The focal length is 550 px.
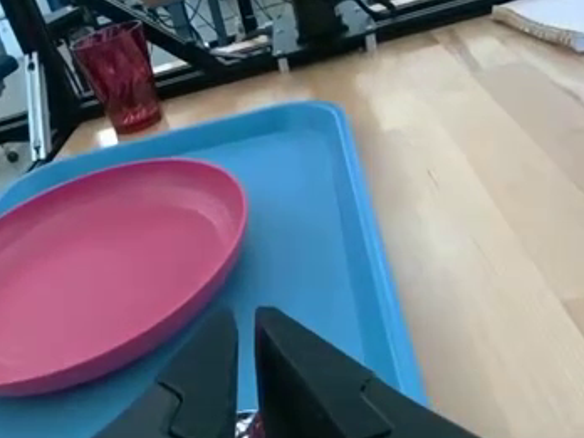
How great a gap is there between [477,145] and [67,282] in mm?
329

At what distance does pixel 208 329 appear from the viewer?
0.304 ft

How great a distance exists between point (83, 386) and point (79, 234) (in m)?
0.178

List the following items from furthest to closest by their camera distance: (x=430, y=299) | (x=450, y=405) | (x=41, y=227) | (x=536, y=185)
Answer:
(x=41, y=227)
(x=536, y=185)
(x=430, y=299)
(x=450, y=405)

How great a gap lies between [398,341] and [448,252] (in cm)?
10.6

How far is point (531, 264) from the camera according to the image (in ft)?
1.070

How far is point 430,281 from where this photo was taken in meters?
0.330

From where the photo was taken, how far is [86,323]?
0.341 meters

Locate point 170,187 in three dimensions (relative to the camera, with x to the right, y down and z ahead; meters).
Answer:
(-0.103, -0.027, 0.450)

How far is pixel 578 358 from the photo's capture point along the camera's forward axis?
10.55 inches

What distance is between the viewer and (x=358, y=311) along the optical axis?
1.022 ft

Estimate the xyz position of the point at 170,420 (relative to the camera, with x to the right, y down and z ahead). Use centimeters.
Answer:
(-1.4, 2.3, 6.0)

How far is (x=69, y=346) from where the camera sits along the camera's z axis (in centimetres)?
32.0

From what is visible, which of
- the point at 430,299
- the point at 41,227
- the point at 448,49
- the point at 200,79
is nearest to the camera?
the point at 430,299

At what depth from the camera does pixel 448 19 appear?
71.8 centimetres

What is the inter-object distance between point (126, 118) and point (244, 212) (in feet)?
1.291

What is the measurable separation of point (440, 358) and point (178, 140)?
36.6cm

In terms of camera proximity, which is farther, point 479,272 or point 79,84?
point 79,84

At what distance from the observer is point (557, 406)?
248 millimetres

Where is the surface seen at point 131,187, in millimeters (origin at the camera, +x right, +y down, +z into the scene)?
(-141, -28, 465)

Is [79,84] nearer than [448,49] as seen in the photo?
No

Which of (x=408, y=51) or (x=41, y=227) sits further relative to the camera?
(x=408, y=51)

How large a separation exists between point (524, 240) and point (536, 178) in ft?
0.225
